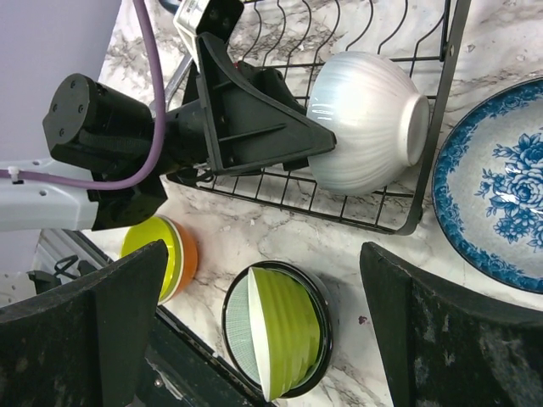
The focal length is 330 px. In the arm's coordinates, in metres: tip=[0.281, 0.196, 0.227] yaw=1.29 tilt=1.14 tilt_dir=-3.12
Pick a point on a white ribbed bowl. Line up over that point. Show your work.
White ribbed bowl: pixel (365, 99)
Going straight down, the gripper lands at: (388, 256)
Gap right in the picture ~ 0.025 m (measured parallel to the ground, though from here the point appears left of the landing spot)
Gap up in the picture ~ 0.104 m
Picture right, in the arm's axes = (cos(yaw), sin(yaw)) = (cos(1.29), sin(1.29)) = (0.277, 0.961)
Picture up, in the arm's axes = (-sin(yaw), cos(yaw)) = (-0.961, 0.277)
Move = gap right * picture right + gap up * picture up = 0.025 * (0.277, 0.961) + 0.104 * (-0.961, 0.277) = (-0.093, 0.053) m
Goal = tip + move = (0.281, 0.196) + (-0.093, 0.053) = (0.188, 0.249) m
Length of the move = sqrt((-0.093)**2 + 0.053**2) = 0.107 m
Already lined up (within 0.02 m)? 0.107 >= 0.02, so no
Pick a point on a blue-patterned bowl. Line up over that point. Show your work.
Blue-patterned bowl: pixel (487, 188)
Going straight down, the gripper lands at: (388, 256)
Gap right in the picture ~ 0.089 m
Gap up in the picture ~ 0.043 m
Picture right, in the arm's axes = (cos(yaw), sin(yaw)) = (cos(1.29), sin(1.29)) = (0.277, 0.961)
Picture up, in the arm's axes = (-sin(yaw), cos(yaw)) = (-0.961, 0.277)
Move = gap right * picture right + gap up * picture up = 0.089 * (0.277, 0.961) + 0.043 * (-0.961, 0.277) = (-0.017, 0.097) m
Goal = tip + move = (0.281, 0.196) + (-0.017, 0.097) = (0.264, 0.293) m
Length of the move = sqrt((-0.017)**2 + 0.097**2) = 0.098 m
Already lined up (within 0.02 m)? 0.098 >= 0.02, so no
